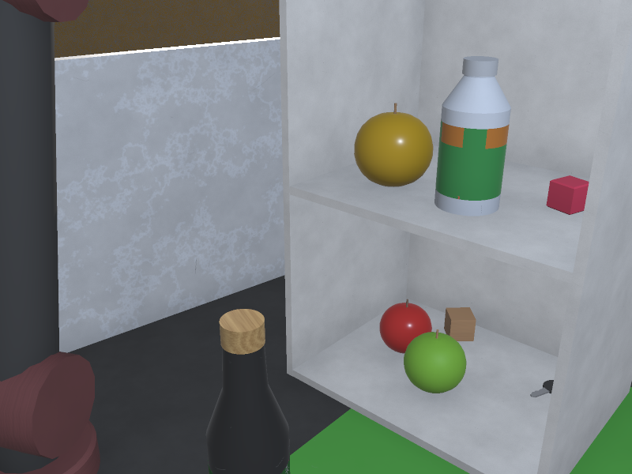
State how much farther from the camera pixel (497,343) is than the bottle near (472,141). Pixel (497,343) is 245 mm farther back.
Please give distance of pixel (497,343) from the bottle near (472,141). Best guess: 338 mm.
How far back from the lens is the cube near (567,194)? I'd say 591 mm.
What's the as-the-crow-flies distance from the cube near (567,194) to pixel (603,77)? Roughly 149 mm in a straight line.
